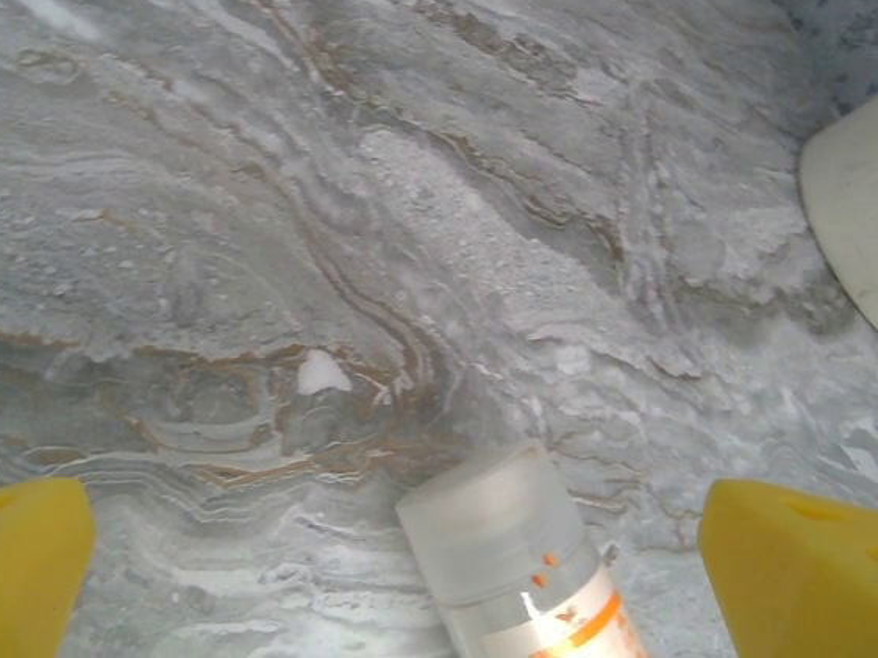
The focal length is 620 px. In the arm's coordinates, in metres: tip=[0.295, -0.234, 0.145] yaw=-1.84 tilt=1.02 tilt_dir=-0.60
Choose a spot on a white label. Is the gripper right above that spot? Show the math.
White label: at (588, 625)
Where the gripper would land: (207, 561)
Offset right in the image ≈ 0.104 m
Offset up in the image ≈ -0.018 m
Image right, in the arm's axes = (cos(yaw), sin(yaw)) = (cos(-1.84), sin(-1.84)) = (-0.266, -0.964)
Image up, in the arm's axes = (-sin(yaw), cos(yaw)) = (0.964, -0.266)
Move = offset right × image right + offset up × image up = 0.104 × (-0.266, -0.964) + (-0.018) × (0.964, -0.266) = (-0.045, -0.095) m
New position = tip + move = (0.295, -0.234) + (-0.045, -0.095) = (0.250, -0.329) m
Length of the move = √((-0.045)² + (-0.095)²) = 0.105 m
Lined up (within 0.02 m)? 0.105 ≥ 0.02, so no
